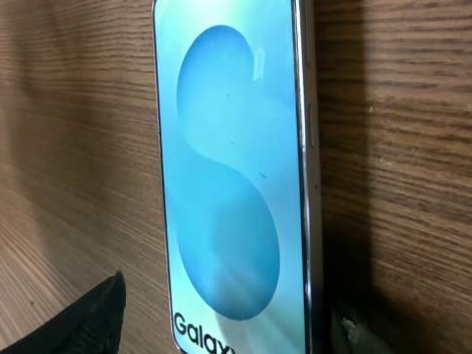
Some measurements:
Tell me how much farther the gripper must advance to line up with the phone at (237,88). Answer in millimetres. 19
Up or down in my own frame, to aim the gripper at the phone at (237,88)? up
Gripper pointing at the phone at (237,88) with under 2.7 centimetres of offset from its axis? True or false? False.
